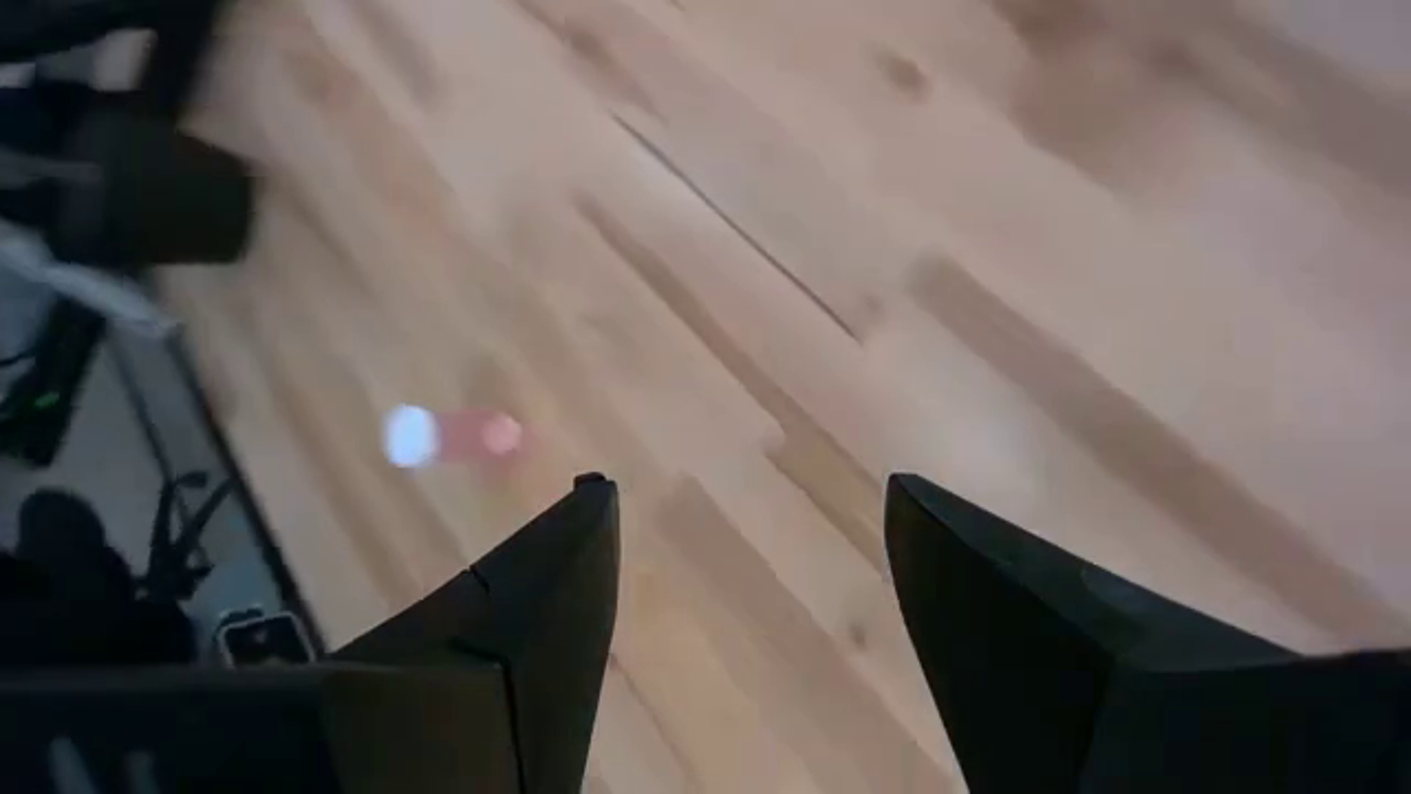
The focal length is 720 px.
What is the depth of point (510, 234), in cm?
36.6
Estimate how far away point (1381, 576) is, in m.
0.183
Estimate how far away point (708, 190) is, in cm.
30.1
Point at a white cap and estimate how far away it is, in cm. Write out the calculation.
Position in the image: (413, 428)
Edge pixels: (412, 406), (412, 466)
Apparent size = 466 − 406 = 60 px
Real size ≈ 2.6 cm
Distance from the camera = focal length × real size ÷ apparent size = 720 × 2.6 ÷ 60 = 31.2 cm
